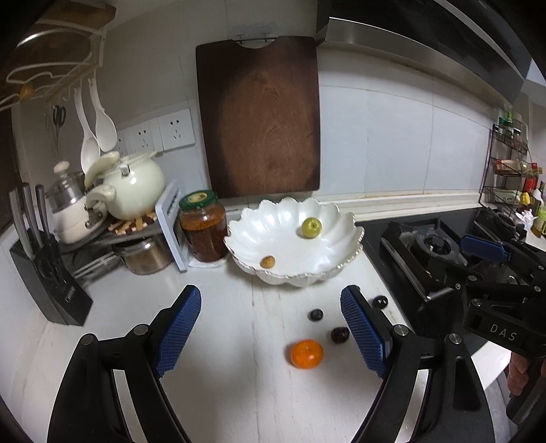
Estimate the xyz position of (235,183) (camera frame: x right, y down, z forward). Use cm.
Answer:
(-8.5, -11.4, 49.0)

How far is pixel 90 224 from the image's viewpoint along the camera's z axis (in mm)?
345

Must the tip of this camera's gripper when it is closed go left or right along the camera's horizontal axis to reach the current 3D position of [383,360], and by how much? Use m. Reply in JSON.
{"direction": "right", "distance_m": 0.043}

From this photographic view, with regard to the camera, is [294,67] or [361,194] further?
[361,194]

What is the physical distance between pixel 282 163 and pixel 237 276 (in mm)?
273

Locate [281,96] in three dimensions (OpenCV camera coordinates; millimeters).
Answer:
(24, -292, 387)

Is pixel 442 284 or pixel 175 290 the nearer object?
pixel 442 284

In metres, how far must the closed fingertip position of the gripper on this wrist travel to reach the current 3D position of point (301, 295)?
0.252

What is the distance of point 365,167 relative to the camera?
52.3 centimetres

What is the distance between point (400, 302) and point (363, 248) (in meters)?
0.166

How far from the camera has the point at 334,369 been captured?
240mm

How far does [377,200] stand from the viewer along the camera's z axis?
56.9cm

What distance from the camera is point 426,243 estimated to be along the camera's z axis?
375 millimetres

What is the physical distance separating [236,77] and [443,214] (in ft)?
2.425

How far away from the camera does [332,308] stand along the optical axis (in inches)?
13.03

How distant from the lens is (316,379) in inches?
9.08

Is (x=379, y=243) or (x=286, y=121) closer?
(x=286, y=121)

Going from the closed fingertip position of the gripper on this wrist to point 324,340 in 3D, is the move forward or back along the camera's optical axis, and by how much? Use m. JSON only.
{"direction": "forward", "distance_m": 0.153}

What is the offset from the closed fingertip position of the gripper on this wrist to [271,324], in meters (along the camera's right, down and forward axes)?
(0.001, 0.117, 0.188)

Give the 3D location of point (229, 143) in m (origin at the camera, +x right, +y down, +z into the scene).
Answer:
(-0.093, -0.197, 0.437)

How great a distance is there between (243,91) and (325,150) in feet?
0.817

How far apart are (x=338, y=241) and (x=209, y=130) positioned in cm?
38.3

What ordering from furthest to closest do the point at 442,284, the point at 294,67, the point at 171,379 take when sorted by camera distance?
1. the point at 294,67
2. the point at 442,284
3. the point at 171,379

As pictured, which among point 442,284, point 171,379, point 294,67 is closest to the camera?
point 171,379

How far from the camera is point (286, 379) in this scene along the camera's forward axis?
23.6 centimetres

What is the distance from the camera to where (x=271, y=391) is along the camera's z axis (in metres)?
0.222

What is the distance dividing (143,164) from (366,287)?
506 millimetres
